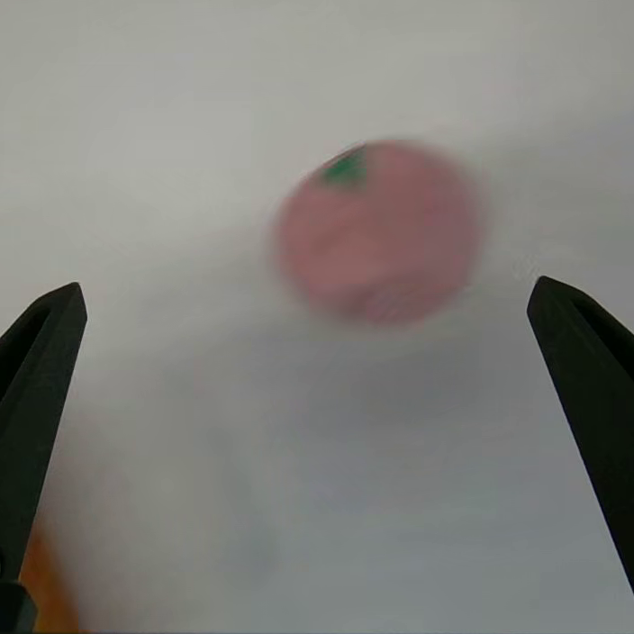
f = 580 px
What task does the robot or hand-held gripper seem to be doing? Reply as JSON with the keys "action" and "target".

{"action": "reaching to pick up", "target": "round pink object with a green patch"}

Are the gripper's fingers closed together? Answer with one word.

No

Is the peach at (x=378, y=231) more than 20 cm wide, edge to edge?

no

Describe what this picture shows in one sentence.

A blurry view between two dark gripper fingers shows a round pink object with a green patch on a pale grey-white surface.

